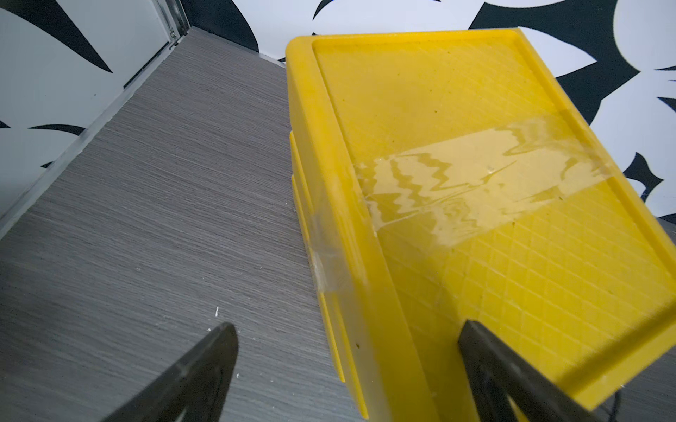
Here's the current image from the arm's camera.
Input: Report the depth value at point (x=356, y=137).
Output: 11.7cm
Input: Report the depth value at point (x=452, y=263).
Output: 10.3cm
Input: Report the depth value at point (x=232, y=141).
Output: 35.7cm
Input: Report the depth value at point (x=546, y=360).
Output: 9.5cm
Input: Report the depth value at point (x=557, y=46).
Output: 32.0cm
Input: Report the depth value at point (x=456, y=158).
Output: 12.4cm
